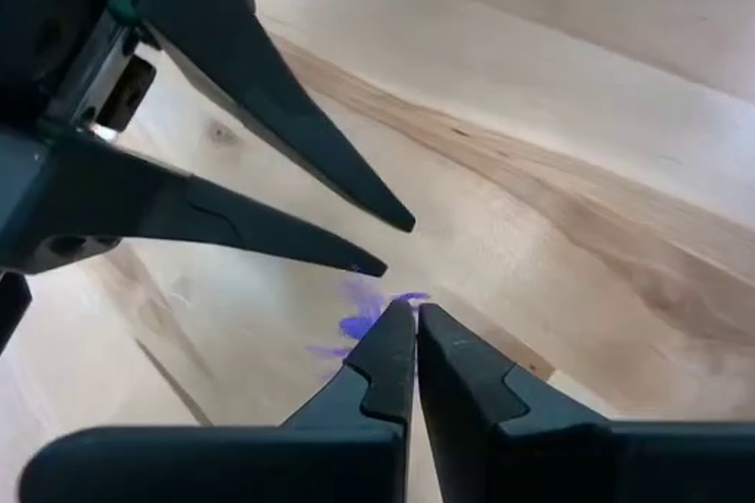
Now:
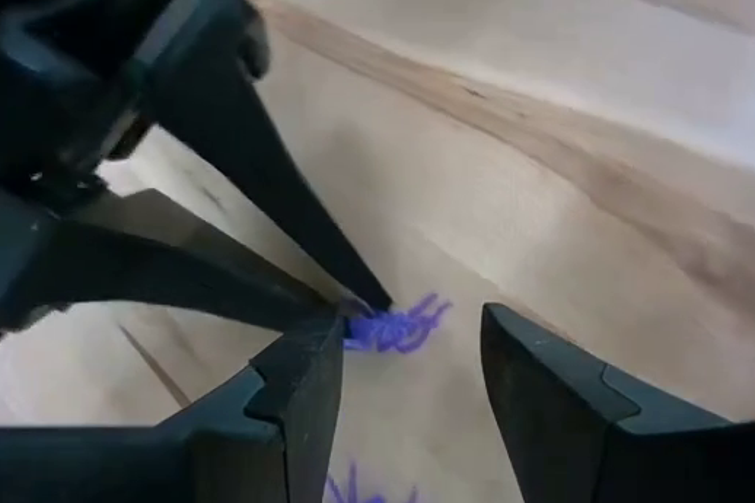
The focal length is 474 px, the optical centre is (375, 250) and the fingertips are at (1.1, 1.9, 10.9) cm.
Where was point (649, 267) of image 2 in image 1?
[610, 294]
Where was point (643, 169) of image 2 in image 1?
[608, 205]
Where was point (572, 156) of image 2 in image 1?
[545, 192]
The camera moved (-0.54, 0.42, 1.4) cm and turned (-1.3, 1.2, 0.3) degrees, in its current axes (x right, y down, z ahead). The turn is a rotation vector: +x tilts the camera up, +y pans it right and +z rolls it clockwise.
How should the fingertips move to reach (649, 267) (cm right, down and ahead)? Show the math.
Match in image 1: (610, 294)
Lens distortion: small
With the camera's turn undone = (610, 294) rotated by (1.3, -1.2, -0.3) degrees = (598, 282)
Disparity in x = 598 - 649 = -51 px
Pixels from centre = 598 - 375 = 223 px
Depth = (focal length * move right - pixels from centre * move ahead) / disparity = (474 * (-0.54) - 223 * 1.4) / (-51) = (-255.96 - 312.2) / (-51) = -568.16 / (-51) = 11.1 cm
Right of the camera = (x - centre x) * depth / focal length = (649 - 375) * 11.1 / 474 = 6.4 cm
Down from the camera = (y - centre y) * depth / focal length = (267 - 250) * 11.1 / 474 = 0.4 cm
Offset = (right, down, depth) - fingertips = (6.4, 0.4, 11.1) - (1.1, 1.9, 10.9) = (5.3, -1.5, 0.2) cm
If I closed now, would that point be between the fingertips? no
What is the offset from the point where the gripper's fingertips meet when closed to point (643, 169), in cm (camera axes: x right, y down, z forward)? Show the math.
Match in image 1: (608, 205)
Lens distortion: small
With the camera's turn undone = (608, 205) rotated by (1.3, -1.2, -0.3) degrees = (596, 193)
Disparity in x = 596 - 643 = -47 px
Pixels from centre = 596 - 375 = 221 px
Depth = (focal length * move right - pixels from centre * move ahead) / disparity = (474 * (-0.54) - 221 * 1.4) / (-47) = (-255.96 - 309.4) / (-47) = -565.36 / (-47) = 12.0 cm
Right of the camera = (x - centre x) * depth / focal length = (643 - 375) * 12.0 / 474 = 6.8 cm
Down from the camera = (y - centre y) * depth / focal length = (169 - 250) * 12.0 / 474 = -2.1 cm
Offset = (right, down, depth) - fingertips = (6.8, -2.1, 12.0) - (1.1, 1.9, 10.9) = (5.7, -4.0, 1.1) cm
If I closed now, would that point be between the fingertips? no
